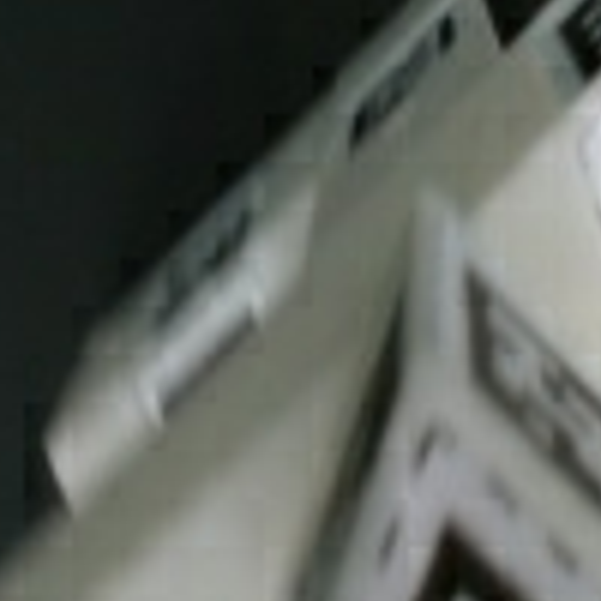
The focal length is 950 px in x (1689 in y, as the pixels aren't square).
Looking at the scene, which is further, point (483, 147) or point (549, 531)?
point (483, 147)

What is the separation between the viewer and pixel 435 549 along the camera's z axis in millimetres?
67

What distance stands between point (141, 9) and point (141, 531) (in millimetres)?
100

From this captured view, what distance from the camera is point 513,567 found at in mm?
67

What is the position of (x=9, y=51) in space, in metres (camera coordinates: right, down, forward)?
(-0.058, -0.028, 0.200)

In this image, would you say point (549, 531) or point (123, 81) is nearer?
point (549, 531)

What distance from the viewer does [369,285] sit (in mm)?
103

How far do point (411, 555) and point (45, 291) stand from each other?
0.154m

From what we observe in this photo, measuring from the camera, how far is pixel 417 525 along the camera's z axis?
0.220 ft

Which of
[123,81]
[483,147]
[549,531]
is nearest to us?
[549,531]

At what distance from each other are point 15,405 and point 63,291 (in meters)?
0.019

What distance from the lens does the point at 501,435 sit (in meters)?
0.066

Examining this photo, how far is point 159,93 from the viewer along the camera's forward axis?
0.650 ft

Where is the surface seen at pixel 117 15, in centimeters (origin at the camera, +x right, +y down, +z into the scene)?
(-3.6, -3.2, 19.6)

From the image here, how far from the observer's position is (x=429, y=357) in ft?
0.220

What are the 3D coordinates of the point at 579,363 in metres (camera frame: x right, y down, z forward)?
(0.028, 0.004, 0.094)

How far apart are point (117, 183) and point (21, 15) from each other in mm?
26

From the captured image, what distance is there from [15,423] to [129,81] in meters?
0.051

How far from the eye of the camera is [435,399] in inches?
2.58

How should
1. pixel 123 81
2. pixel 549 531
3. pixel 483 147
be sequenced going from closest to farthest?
pixel 549 531 < pixel 483 147 < pixel 123 81

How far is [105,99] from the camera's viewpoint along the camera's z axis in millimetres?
199

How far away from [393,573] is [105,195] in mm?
145
